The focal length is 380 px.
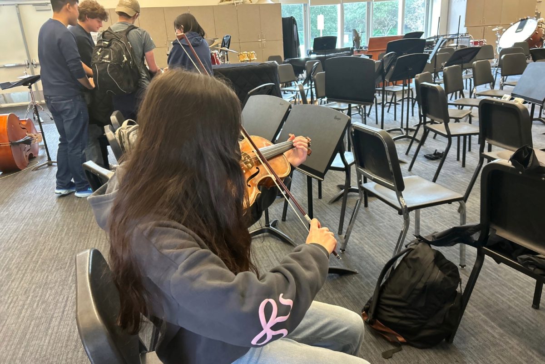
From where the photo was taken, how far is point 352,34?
31.9 feet

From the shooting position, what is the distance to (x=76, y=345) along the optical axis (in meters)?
1.64

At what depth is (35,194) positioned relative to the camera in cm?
337

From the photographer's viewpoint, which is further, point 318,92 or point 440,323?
point 318,92

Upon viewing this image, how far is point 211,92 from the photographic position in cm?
73

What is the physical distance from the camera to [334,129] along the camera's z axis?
1.91 meters

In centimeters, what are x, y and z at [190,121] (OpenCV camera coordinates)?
(-15, -11, 71)

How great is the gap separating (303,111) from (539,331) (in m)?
1.51

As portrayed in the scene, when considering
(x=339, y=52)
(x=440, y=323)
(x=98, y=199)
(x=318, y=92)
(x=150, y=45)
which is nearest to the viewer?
(x=98, y=199)

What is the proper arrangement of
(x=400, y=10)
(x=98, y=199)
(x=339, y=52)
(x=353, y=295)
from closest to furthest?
(x=98, y=199) → (x=353, y=295) → (x=339, y=52) → (x=400, y=10)

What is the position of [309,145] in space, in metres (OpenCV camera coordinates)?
(0.18, -0.18, 1.84)

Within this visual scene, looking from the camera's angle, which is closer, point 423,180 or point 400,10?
point 423,180

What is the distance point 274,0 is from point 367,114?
5.10 metres

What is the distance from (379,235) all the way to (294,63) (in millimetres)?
4847

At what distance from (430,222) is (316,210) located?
2.54 feet

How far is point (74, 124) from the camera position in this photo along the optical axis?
9.99 ft

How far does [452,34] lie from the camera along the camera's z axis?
8.72 meters

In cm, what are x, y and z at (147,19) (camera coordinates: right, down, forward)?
(-255, -331, 768)

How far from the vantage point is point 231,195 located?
77cm

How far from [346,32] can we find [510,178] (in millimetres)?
9460

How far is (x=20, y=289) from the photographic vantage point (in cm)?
204

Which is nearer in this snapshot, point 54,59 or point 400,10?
point 54,59

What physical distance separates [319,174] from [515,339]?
3.56ft
